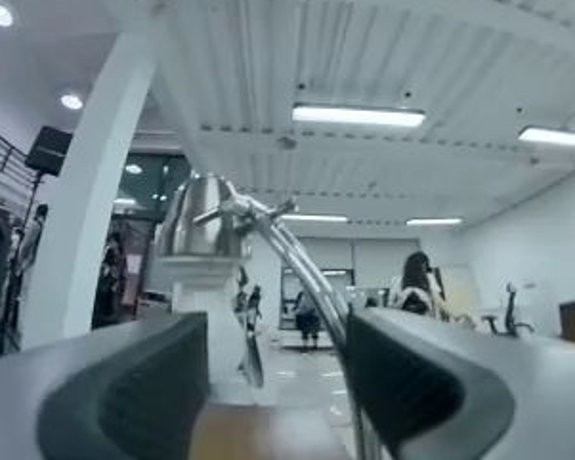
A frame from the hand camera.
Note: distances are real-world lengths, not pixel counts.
> Work out how far the spot at column 329, row 62 is from the spot at column 193, row 123.
153 cm.
> Camera-to-spot at column 176, row 111 range?
232 cm.
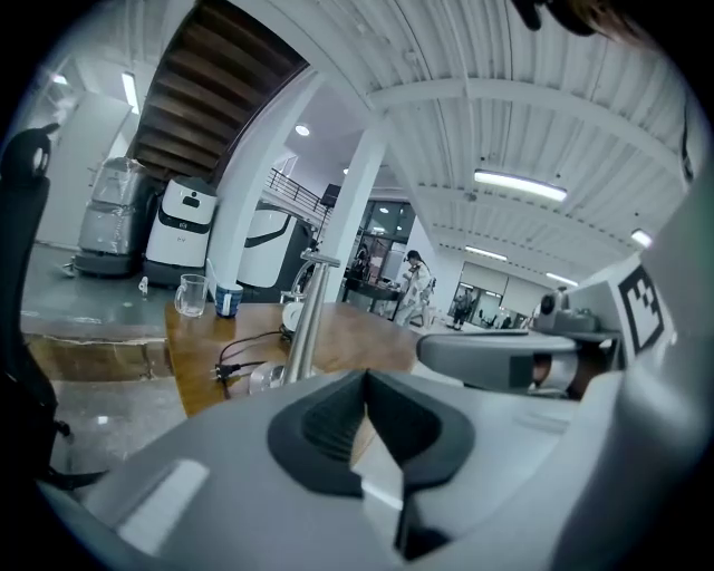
> Work out how far the spot at column 425, row 387 is from the spot at column 451, row 158.
278 cm.
> Camera-to-spot at column 425, row 387 range?
7 cm.
